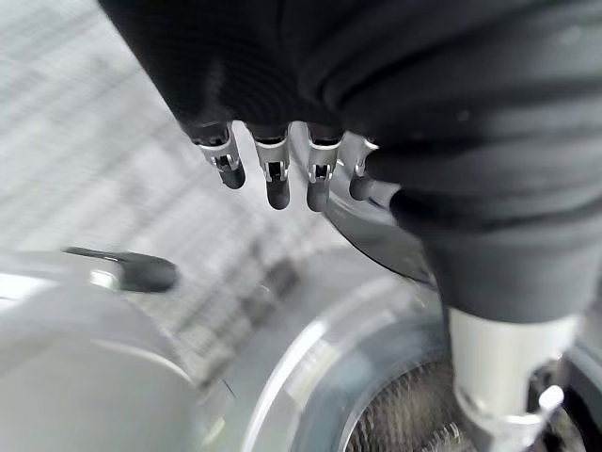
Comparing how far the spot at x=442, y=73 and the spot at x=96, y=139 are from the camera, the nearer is the spot at x=442, y=73.
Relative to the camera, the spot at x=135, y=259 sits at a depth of 486 millimetres.
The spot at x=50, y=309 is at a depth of 187 millimetres.
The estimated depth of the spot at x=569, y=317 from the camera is 64 millimetres.
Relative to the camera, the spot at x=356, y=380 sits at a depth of 400 millimetres.
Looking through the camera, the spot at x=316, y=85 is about 62 millimetres away.
